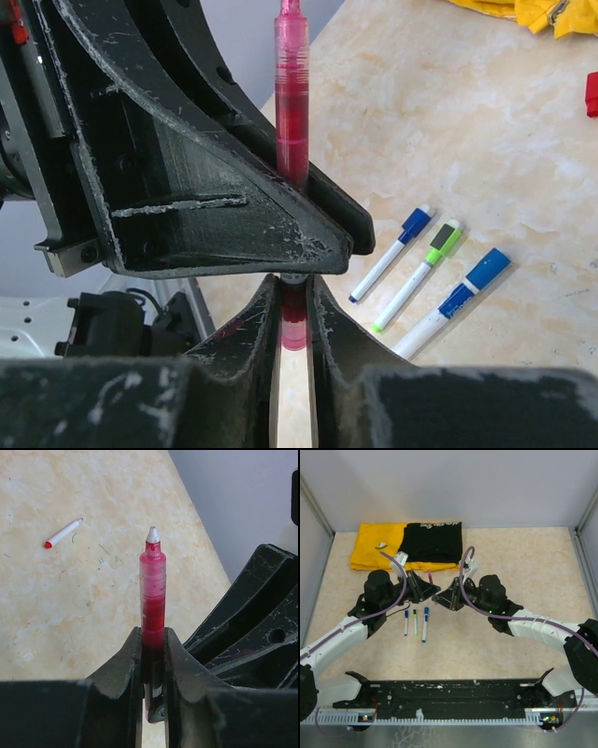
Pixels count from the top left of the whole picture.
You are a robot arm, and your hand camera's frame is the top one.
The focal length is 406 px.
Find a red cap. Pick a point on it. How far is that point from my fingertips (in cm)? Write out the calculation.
Where the fingertips would meet: pixel (296, 282), depth ≈ 14.9 cm
Red cap: pixel (597, 92), depth ≈ 29.4 cm
Ahead = object depth - fingertip depth = 29.4 - 14.9 = 14.5 cm
Right of the fingertips ≈ 21.7 cm
Down from the fingertips ≈ -11.9 cm
Total distance = √(ahead² + right² + down²) = √(14.5² + 21.7² + (-11.9)²) = 28.7 cm
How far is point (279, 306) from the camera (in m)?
0.121
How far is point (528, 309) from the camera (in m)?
0.279
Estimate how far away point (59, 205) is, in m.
0.136
